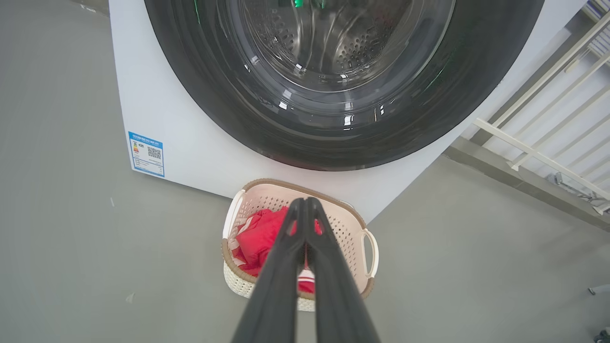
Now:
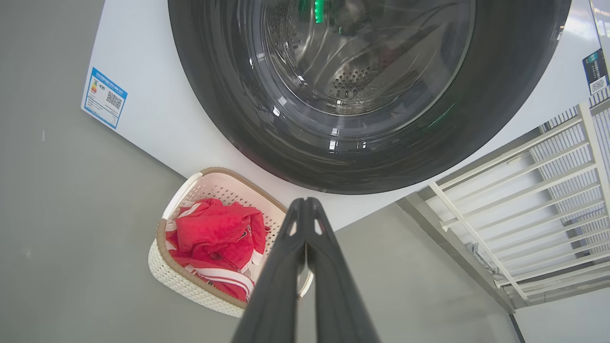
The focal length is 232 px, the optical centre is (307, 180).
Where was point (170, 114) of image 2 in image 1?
[201, 147]
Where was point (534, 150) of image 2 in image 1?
[593, 44]
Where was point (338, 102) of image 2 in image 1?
[343, 76]
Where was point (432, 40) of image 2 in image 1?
out of view
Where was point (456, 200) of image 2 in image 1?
[518, 133]
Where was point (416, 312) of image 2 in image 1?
[508, 265]
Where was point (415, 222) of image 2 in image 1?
[478, 171]
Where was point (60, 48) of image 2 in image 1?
[100, 126]
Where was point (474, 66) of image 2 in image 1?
out of view
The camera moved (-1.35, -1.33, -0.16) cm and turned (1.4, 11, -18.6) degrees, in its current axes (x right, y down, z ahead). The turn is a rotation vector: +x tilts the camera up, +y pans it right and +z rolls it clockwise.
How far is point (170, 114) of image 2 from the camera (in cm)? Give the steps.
Match in image 1: (201, 147)
Lens distortion: small
With the camera's turn undone = (201, 147) rotated by (-1.4, -11, 18.6) degrees = (161, 106)
Shift in x = 161 - 170 = -9 px, too small to triangulate
Depth ≈ 44.7 cm
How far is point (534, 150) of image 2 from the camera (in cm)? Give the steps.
Match in image 1: (593, 44)
Lens distortion: too large to triangulate
Depth ≈ 133.1 cm
